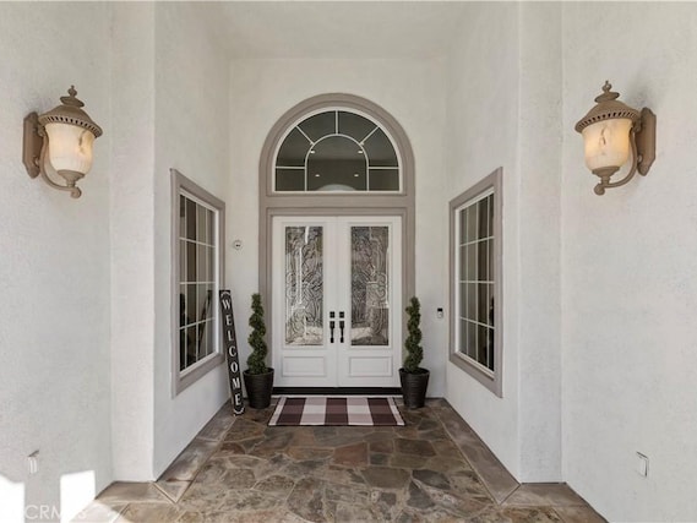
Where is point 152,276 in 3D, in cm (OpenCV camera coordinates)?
(-137, 10, 279)

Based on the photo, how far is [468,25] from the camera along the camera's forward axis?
4.02 metres

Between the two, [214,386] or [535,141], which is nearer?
[535,141]

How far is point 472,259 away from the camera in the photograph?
4.12 metres

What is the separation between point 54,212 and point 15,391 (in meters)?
0.97

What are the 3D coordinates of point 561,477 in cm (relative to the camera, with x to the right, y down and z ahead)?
(151, 153, 294)

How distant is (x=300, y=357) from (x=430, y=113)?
339 cm

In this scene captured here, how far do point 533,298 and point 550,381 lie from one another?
0.61 meters

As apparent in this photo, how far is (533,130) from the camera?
9.76 feet

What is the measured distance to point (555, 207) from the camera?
299 centimetres

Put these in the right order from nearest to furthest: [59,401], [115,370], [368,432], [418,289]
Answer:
1. [59,401]
2. [115,370]
3. [368,432]
4. [418,289]

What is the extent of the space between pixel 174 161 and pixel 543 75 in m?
2.84

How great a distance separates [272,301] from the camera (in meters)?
4.97

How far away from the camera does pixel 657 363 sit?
2.14 metres

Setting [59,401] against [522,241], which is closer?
[59,401]

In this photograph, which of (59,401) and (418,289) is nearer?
(59,401)

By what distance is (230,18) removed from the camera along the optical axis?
13.2 feet

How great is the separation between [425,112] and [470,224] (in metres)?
1.69

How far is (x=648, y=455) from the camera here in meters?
2.20

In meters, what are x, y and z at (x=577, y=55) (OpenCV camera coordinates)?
(1.58, -1.42, 2.86)

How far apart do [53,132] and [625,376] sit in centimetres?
339

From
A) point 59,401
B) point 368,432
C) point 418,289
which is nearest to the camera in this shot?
point 59,401

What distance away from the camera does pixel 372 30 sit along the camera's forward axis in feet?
14.1
